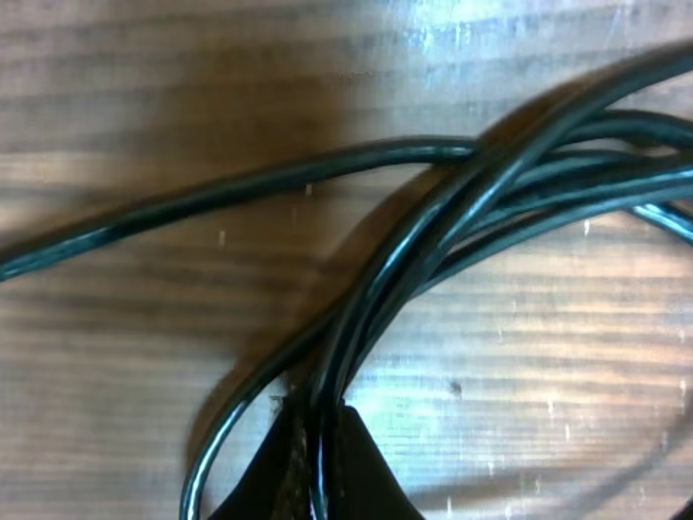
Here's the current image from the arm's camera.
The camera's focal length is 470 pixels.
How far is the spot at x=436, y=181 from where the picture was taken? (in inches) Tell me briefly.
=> The estimated depth of the spot at x=436, y=181 from the camera is 3.5 in.
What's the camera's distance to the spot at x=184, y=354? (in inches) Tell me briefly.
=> Relative to the camera, the spot at x=184, y=354 sits at a depth of 3.9 in.
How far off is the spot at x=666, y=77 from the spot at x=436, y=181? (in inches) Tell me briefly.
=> The distance separating the spot at x=436, y=181 and the spot at x=666, y=77 is roughly 1.7 in.
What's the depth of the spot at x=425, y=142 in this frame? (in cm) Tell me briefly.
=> The estimated depth of the spot at x=425, y=142 from the camera is 8.5 cm.
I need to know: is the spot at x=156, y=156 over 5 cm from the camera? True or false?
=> true
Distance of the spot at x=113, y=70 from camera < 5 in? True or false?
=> true
